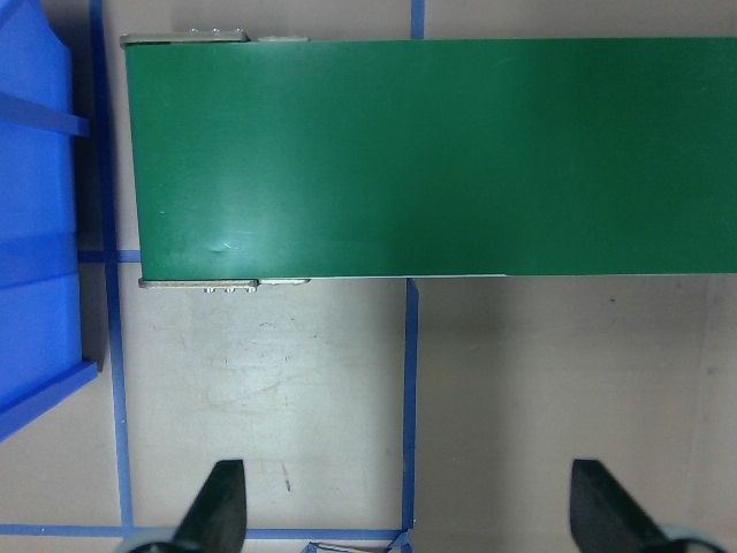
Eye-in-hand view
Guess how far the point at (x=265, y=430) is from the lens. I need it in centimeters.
44.7 centimeters
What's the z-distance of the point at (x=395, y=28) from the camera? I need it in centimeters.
39.7 centimeters
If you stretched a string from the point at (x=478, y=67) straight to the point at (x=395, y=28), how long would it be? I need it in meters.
0.093 meters
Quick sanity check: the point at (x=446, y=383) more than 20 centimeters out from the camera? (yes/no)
yes
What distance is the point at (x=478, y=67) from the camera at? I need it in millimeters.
338 millimeters
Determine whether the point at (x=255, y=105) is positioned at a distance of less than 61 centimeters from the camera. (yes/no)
yes
